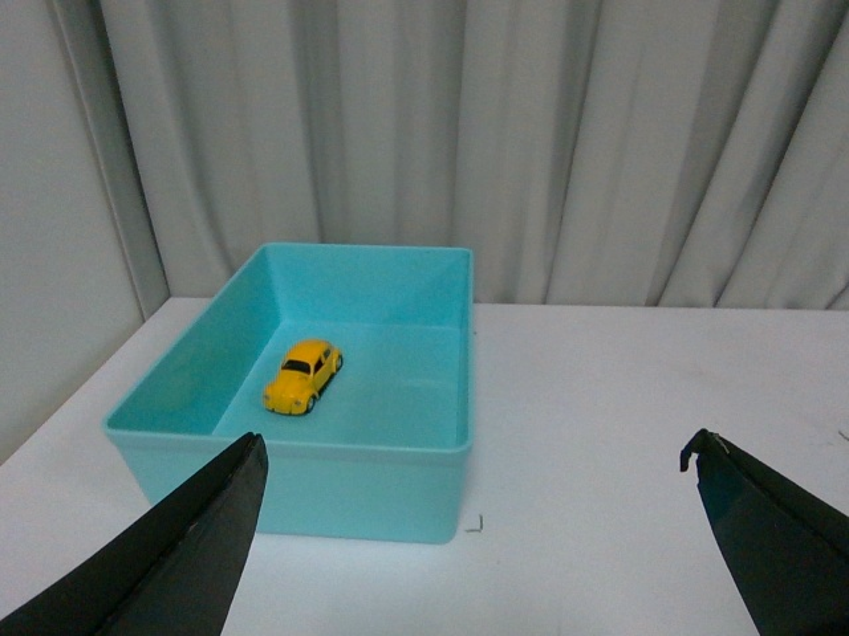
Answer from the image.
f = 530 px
1. Hey, quick question: would the toy be narrow enough for the gripper if the fingers open to 30 mm? Write 1 for yes and 0 for no.
0
2. i want the turquoise bin seen at (399,347) where the toy seen at (311,365) is. how far left/right, up/down and forward/back in camera terms?
Left by 78 mm; down by 12 mm; back by 107 mm.
